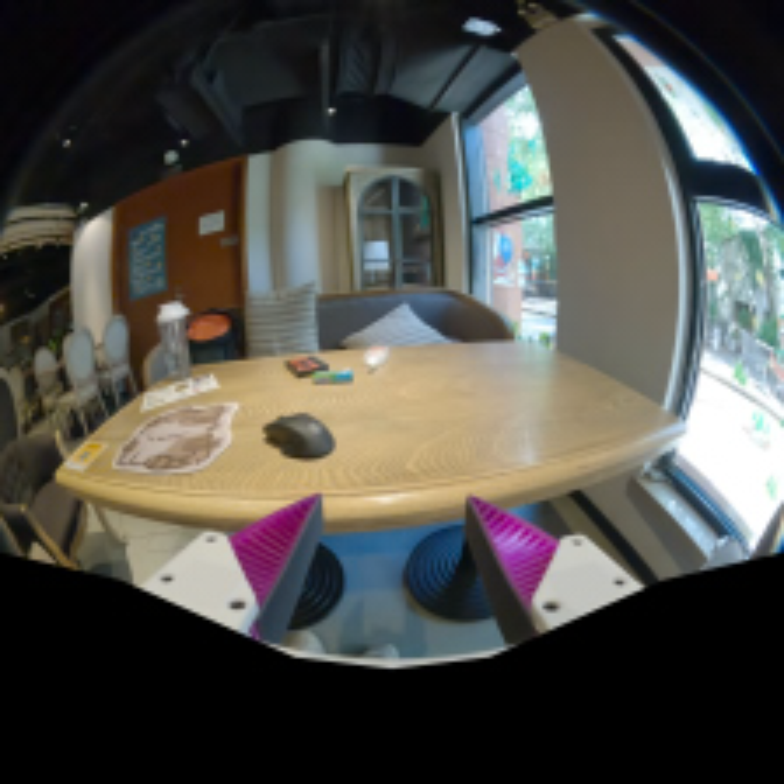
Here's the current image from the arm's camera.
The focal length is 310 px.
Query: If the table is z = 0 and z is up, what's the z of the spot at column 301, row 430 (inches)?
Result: 1.2
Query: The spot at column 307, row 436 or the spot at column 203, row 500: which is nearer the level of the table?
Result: spot at column 203, row 500
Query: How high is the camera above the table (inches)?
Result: 9.0
